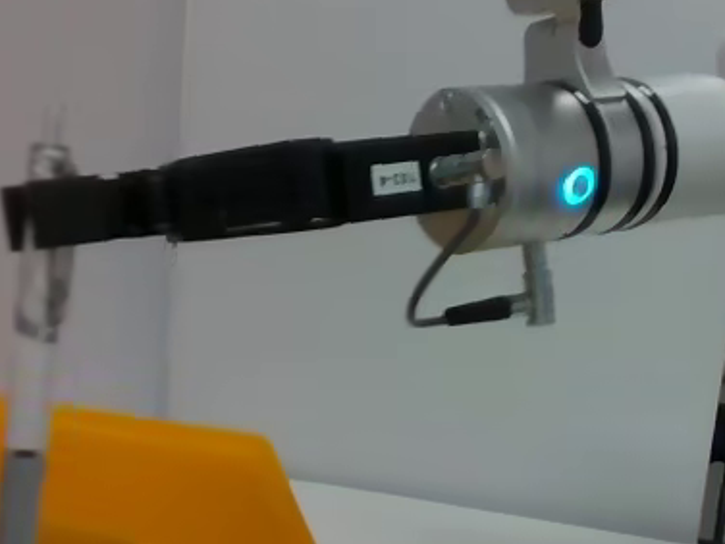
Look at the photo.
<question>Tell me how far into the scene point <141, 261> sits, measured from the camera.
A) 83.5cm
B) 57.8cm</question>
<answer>A) 83.5cm</answer>
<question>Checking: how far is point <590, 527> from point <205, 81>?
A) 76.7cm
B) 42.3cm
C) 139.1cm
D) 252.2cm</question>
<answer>B) 42.3cm</answer>
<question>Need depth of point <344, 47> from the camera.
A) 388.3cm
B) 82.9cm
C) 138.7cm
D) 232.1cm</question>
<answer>B) 82.9cm</answer>
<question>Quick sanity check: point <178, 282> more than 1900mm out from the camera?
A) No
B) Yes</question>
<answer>A) No</answer>
